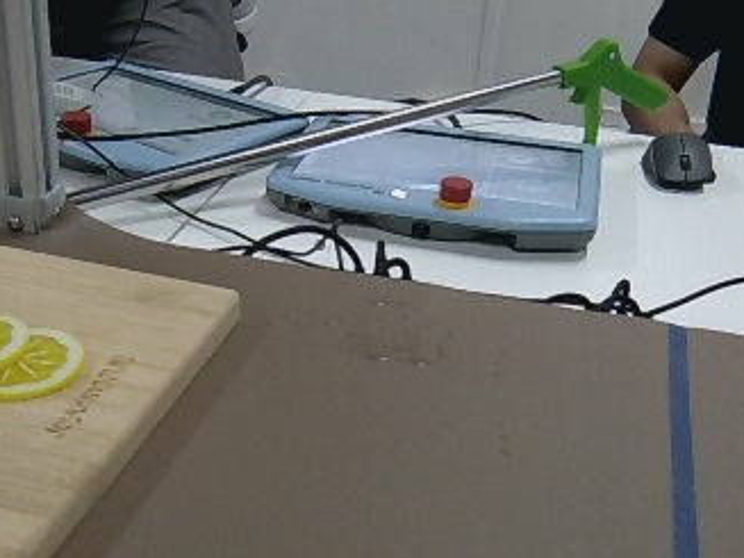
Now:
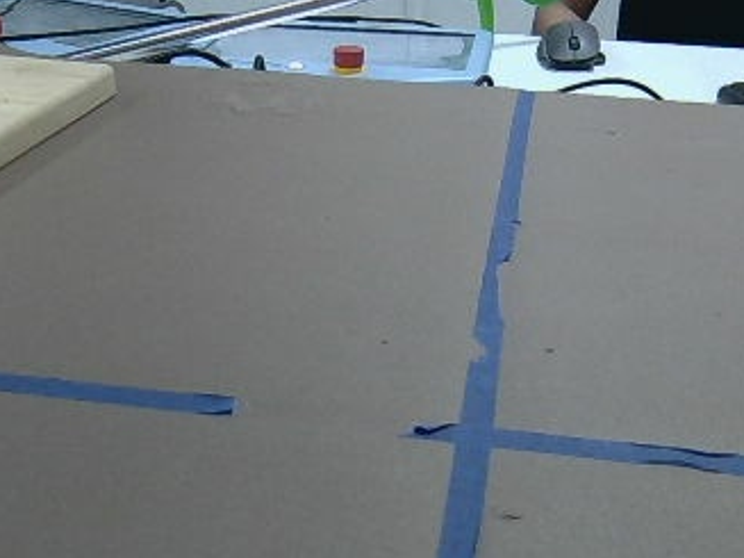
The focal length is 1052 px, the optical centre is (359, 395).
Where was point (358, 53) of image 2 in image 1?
[466, 187]
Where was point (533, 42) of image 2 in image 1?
[637, 145]
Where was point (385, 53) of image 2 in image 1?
[490, 172]
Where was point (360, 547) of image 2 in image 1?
out of view
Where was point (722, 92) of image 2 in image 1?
out of view
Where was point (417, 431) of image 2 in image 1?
out of view
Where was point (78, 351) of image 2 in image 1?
out of view
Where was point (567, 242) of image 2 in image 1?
out of view
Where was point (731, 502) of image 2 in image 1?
out of view
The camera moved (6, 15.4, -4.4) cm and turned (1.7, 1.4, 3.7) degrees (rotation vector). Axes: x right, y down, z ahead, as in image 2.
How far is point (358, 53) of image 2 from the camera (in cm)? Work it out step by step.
In image 1: (466, 187)
Lens distortion: small
With the camera's turn undone = (466, 187) rotated by (-1.7, -1.4, -3.7) degrees = (427, 214)
Shift in y = 214 - 53 = 161 px
Pixels from centre = 214 - 395 = -181 px
Depth = (focal length * move down - pixels from centre * move ahead) / shift = (1052 * 15.4 - (-181) * (-4.4)) / 161 = (16200.8 - 796.4) / 161 = 15404.4 / 161 = 95.7 cm
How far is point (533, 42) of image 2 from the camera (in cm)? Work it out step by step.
In image 1: (637, 145)
Lens distortion: small
With the camera's turn undone = (637, 145) rotated by (-1.7, -1.4, -3.7) degrees = (592, 163)
Shift in y = 163 - 42 = 121 px
Pixels from centre = 163 - 395 = -232 px
Depth = (focal length * move down - pixels from centre * move ahead) / shift = (1052 * 15.4 - (-232) * (-4.4)) / 121 = (16200.8 - 1020.8) / 121 = 15180 / 121 = 125.5 cm
